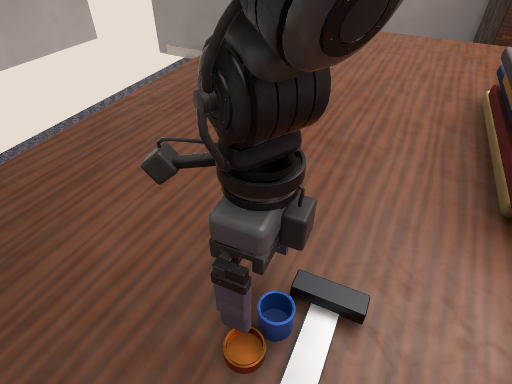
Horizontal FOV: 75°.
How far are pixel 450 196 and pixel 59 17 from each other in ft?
12.874

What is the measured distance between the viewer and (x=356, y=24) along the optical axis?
142mm

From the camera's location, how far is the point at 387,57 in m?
1.072

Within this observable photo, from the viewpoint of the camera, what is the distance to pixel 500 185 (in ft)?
1.770

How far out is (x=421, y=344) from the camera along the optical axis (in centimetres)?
35.4

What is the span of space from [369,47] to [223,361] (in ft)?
3.728

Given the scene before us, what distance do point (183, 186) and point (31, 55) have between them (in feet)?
11.440

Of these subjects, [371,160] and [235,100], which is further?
[371,160]

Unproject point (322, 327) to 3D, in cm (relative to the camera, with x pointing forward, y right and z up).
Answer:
(35.7, 7.1, -14.5)

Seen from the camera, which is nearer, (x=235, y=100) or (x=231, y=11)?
(x=231, y=11)

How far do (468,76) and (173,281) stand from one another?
99.6 cm

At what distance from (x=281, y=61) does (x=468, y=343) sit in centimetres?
36.3

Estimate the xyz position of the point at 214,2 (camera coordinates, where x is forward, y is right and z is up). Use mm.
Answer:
(2841, -353, 1613)

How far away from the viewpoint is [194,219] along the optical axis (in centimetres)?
49.3

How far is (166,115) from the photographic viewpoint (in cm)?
74.5

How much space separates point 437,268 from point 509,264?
9.8cm

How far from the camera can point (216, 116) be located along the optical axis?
207 millimetres

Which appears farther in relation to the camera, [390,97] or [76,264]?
[390,97]

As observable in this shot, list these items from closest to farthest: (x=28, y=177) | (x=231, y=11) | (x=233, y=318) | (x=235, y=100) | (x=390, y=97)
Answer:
(x=231, y=11) → (x=235, y=100) → (x=233, y=318) → (x=28, y=177) → (x=390, y=97)

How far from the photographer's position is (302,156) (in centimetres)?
25.8

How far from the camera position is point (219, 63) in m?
0.187

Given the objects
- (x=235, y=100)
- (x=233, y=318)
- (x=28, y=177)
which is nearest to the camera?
(x=235, y=100)

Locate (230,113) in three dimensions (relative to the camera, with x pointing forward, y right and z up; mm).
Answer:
(193, -15, 45)
